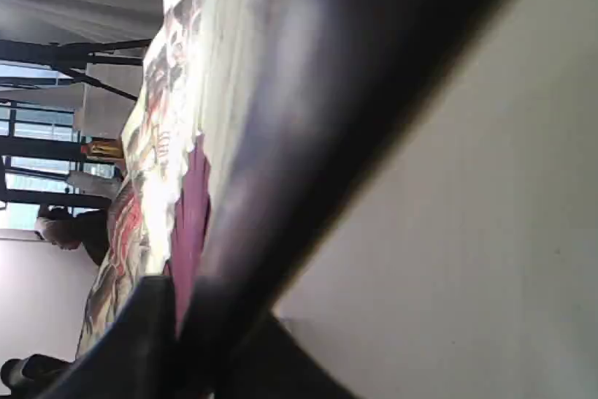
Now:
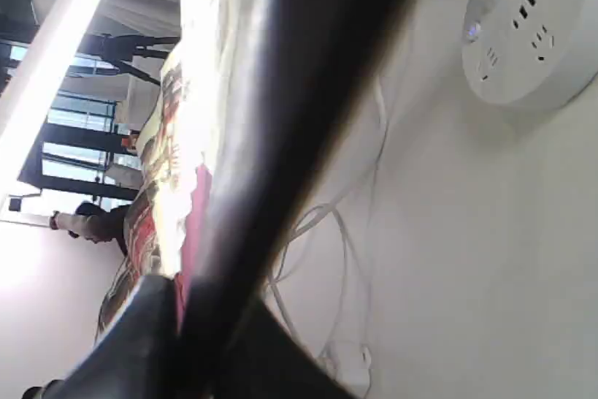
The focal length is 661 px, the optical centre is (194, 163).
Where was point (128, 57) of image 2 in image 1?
[81, 65]
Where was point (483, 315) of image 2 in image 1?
[369, 273]
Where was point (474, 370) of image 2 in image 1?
[365, 324]
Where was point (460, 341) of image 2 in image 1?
[354, 300]
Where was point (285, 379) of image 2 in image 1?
on the gripper
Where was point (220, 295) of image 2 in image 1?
on the gripper
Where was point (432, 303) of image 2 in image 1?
[334, 269]
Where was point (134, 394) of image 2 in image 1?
on the gripper
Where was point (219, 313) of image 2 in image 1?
on the gripper
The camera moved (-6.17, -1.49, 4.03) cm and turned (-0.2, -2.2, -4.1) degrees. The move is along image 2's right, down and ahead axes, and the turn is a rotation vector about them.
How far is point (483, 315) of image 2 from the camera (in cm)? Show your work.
Match in image 1: (369, 273)
Lens distortion: small
Without the rotation = (369, 273) rotated by (0.2, 2.2, 4.1) degrees = (388, 285)
Parallax in x = 388 - 483 = -95 px
Pixels from centre = 388 - 194 = 194 px
Depth = (focal length · move right - pixels from centre · move ahead) / parallax = (661 · (-6.17) - 194 · 4.03) / (-95) = (-4078.37 - 781.82) / (-95) = -4860.19 / (-95) = 51.2 cm
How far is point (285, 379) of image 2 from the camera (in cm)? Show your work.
Match in image 1: it moves with the camera, so can't triangulate
Depth ≈ 7.9 cm
